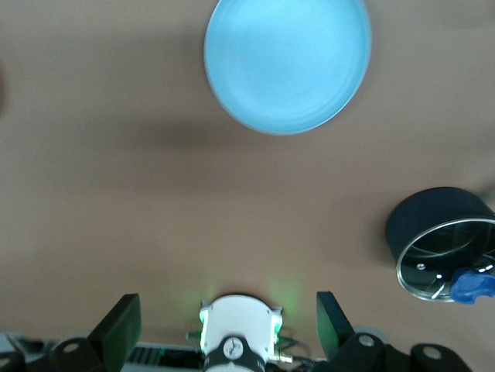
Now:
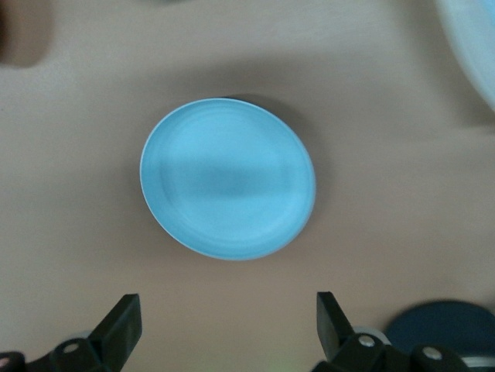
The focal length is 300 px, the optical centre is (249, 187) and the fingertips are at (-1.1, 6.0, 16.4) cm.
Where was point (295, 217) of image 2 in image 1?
[339, 96]
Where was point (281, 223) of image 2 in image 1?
[326, 102]
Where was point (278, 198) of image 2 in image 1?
[329, 76]
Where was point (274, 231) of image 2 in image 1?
[317, 110]
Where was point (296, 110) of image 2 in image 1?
out of view
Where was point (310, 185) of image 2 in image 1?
[362, 64]
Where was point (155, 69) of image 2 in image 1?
out of view
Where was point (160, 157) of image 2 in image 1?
[226, 22]
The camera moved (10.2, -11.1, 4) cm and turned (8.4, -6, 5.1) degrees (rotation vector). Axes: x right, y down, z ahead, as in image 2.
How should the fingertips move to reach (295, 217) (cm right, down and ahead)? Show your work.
Match in image 1: (339, 96)
Lens distortion: small
Without the rotation = (339, 96) rotated by (-8.4, 6, -5.1) degrees = (364, 131)
Parallax in y = 131 - 217 = -86 px
Pixels from centre = 131 - 187 = -56 px
Depth = (focal length * move down - pixels from centre * move ahead) / parallax = (300 * (-11.1) - (-56) * 4) / (-86) = (-3330 - (-224)) / (-86) = -3106 / (-86) = 36.1 cm
Right of the camera = (x - centre x) * depth / focal length = (295 - 249) * 36.1 / 300 = 5.5 cm
Down from the camera = (y - centre y) * depth / focal length = (217 - 187) * 36.1 / 300 = 3.6 cm
Offset = (right, down, depth) - fingertips = (5.5, 3.6, 36.1) - (-1.1, 6.0, 16.4) = (6.6, -2.4, 19.7) cm
Is that point where the fingertips would close? no
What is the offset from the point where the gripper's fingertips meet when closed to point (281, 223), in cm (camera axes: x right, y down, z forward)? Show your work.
Match in image 1: (326, 102)
Lens distortion: small
Without the rotation = (326, 102) rotated by (-8.4, 6, -5.1) degrees = (351, 138)
Parallax in y = 138 - 223 = -85 px
Pixels from centre = 138 - 187 = -49 px
Depth = (focal length * move down - pixels from centre * move ahead) / parallax = (300 * (-11.1) - (-49) * 4) / (-85) = (-3330 - (-196)) / (-85) = -3134 / (-85) = 36.9 cm
Right of the camera = (x - centre x) * depth / focal length = (281 - 249) * 36.9 / 300 = 3.9 cm
Down from the camera = (y - centre y) * depth / focal length = (223 - 187) * 36.9 / 300 = 4.4 cm
Offset = (right, down, depth) - fingertips = (3.9, 4.4, 36.9) - (-1.1, 6.0, 16.4) = (5.0, -1.6, 20.5) cm
Is that point where the fingertips would close? no
